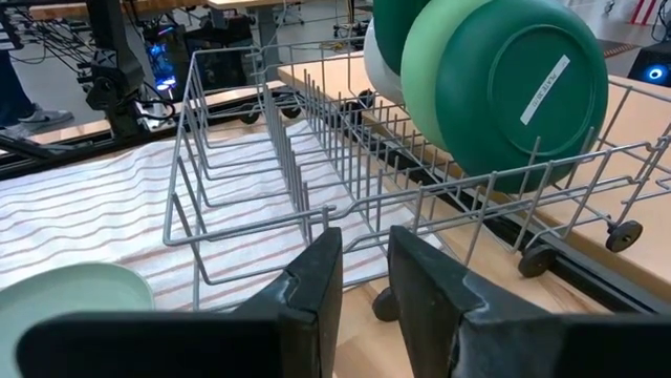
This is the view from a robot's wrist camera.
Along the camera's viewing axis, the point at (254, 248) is 0.442 m out.
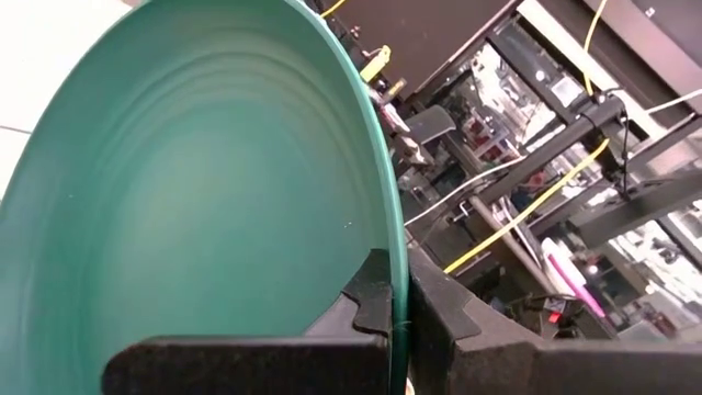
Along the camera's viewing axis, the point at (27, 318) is 0.171 m out.
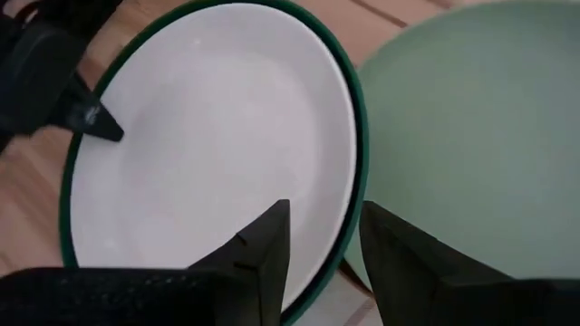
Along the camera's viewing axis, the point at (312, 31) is 0.191 m out.
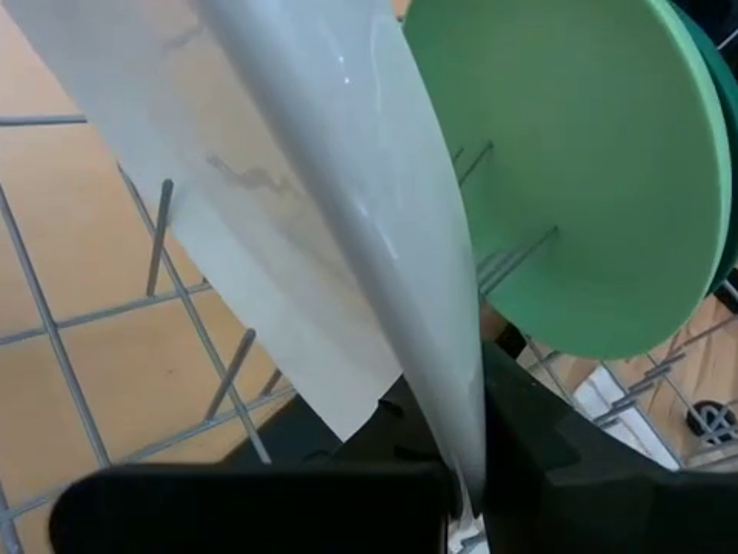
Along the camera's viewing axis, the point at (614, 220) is 0.259 m out.
